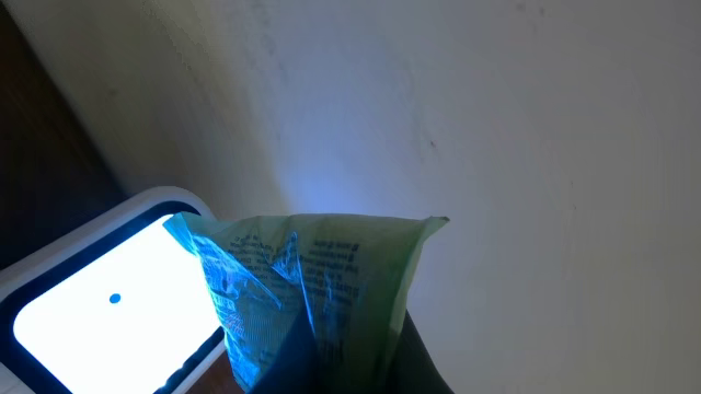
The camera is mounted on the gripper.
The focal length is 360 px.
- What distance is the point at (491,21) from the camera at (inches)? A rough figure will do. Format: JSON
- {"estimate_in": 6}
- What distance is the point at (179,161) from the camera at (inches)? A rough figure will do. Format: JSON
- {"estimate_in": 9}
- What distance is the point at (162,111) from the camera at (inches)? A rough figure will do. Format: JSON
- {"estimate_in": 8}
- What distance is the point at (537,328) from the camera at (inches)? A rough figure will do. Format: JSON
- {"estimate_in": 8}
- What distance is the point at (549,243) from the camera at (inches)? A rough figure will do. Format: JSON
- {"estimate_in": 7}
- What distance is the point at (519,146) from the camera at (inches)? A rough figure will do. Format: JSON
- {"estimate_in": 6}
